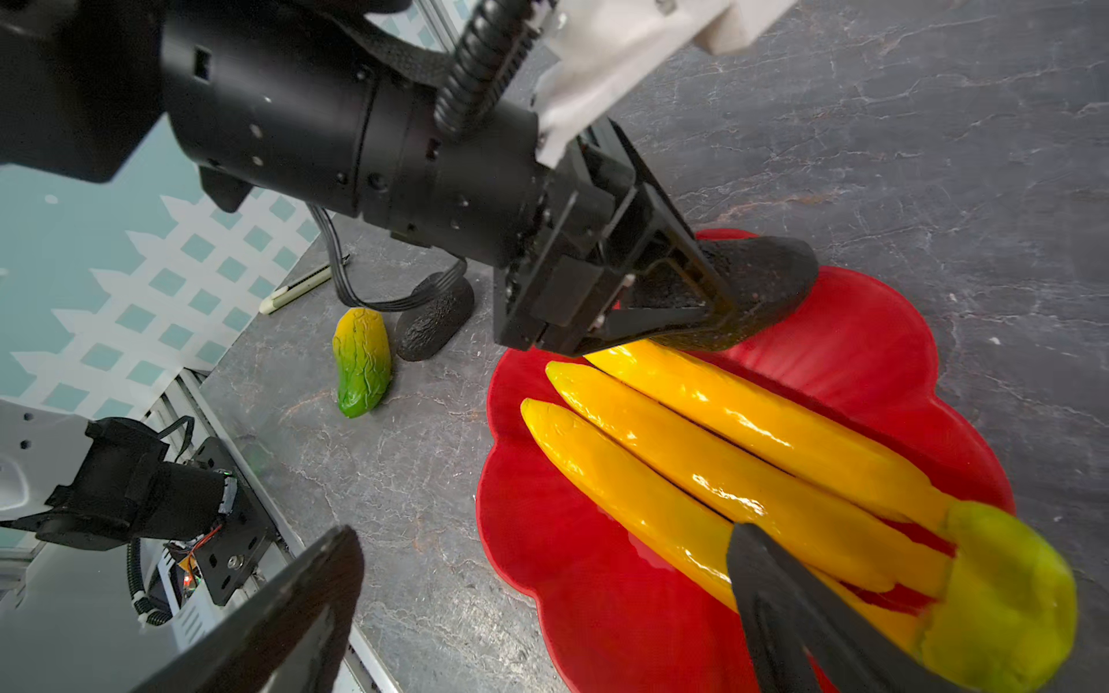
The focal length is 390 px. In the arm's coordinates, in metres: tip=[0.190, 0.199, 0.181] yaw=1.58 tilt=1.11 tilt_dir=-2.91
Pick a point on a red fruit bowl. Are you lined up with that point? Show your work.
Red fruit bowl: pixel (637, 631)
Where the gripper would land, going straight down: (660, 585)
Gap right in the picture ≈ -0.011 m
Gap up in the picture ≈ -0.019 m
Picture right, in the arm's axes = (cos(yaw), sin(yaw)) = (cos(1.58), sin(1.58)) = (-0.009, 1.000)
Picture up, in the arm's axes = (-sin(yaw), cos(yaw)) = (-1.000, -0.009)
Move = gap right × picture right + gap up × picture up = -0.011 × (-0.009, 1.000) + (-0.019) × (-1.000, -0.009) = (0.019, -0.011) m
New position = tip + move = (0.190, 0.199) + (0.019, -0.011) = (0.209, 0.188) m
Length of the move = √(0.019² + (-0.011)²) = 0.022 m
Lined up (within 0.02 m)? 0.022 ≥ 0.02, so no
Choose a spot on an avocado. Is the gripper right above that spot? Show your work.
Avocado: pixel (429, 323)
Where the gripper would land, going straight down: (660, 585)
Gap right in the picture ≈ -0.172 m
Gap up in the picture ≈ 0.200 m
Picture right, in the arm's axes = (cos(yaw), sin(yaw)) = (cos(1.58), sin(1.58)) = (-0.009, 1.000)
Picture up, in the arm's axes = (-sin(yaw), cos(yaw)) = (-1.000, -0.009)
Move = gap right × picture right + gap up × picture up = -0.172 × (-0.009, 1.000) + 0.200 × (-1.000, -0.009) = (-0.198, -0.174) m
New position = tip + move = (0.190, 0.199) + (-0.198, -0.174) = (-0.008, 0.025) m
Length of the move = √((-0.198)² + (-0.174)²) = 0.264 m
Lined up (within 0.02 m)? 0.264 ≥ 0.02, so no
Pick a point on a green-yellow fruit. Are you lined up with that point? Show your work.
Green-yellow fruit: pixel (360, 342)
Where the gripper would land, going straight down: (660, 585)
Gap right in the picture ≈ -0.251 m
Gap up in the picture ≈ 0.198 m
Picture right, in the arm's axes = (cos(yaw), sin(yaw)) = (cos(1.58), sin(1.58)) = (-0.009, 1.000)
Picture up, in the arm's axes = (-sin(yaw), cos(yaw)) = (-1.000, -0.009)
Move = gap right × picture right + gap up × picture up = -0.251 × (-0.009, 1.000) + 0.198 × (-1.000, -0.009) = (-0.196, -0.253) m
New position = tip + move = (0.190, 0.199) + (-0.196, -0.253) = (-0.006, -0.054) m
Length of the move = √((-0.196)² + (-0.253)²) = 0.320 m
Lined up (within 0.02 m)? 0.320 ≥ 0.02, so no
